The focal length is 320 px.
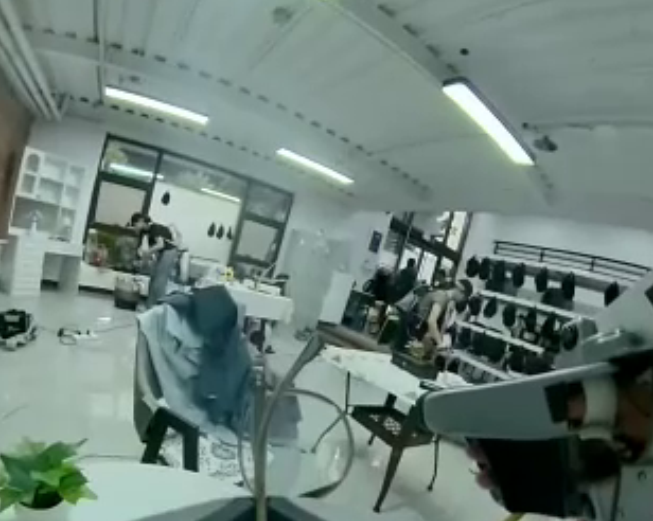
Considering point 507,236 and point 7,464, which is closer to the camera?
point 7,464

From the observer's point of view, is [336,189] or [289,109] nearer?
[289,109]

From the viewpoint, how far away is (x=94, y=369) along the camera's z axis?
171.4 centimetres

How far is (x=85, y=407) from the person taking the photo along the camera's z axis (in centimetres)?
126.3

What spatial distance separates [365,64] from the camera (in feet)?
8.639

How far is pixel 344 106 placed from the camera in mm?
3374

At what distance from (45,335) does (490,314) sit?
431.5cm

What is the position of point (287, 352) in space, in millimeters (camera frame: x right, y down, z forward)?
(-453, 1104, 3730)

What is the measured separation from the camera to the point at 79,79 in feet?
10.082

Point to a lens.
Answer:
(321, 443)

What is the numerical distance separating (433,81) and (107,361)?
3.119 metres

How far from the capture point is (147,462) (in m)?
0.556

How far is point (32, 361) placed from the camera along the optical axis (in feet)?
4.851

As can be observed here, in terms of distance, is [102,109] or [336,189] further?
[336,189]

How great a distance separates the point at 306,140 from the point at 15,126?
3.691 meters

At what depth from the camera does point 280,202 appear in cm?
485.9

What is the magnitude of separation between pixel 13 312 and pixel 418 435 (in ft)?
9.923

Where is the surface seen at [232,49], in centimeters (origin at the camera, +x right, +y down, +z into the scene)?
(-74.6, -193.7, 268.5)
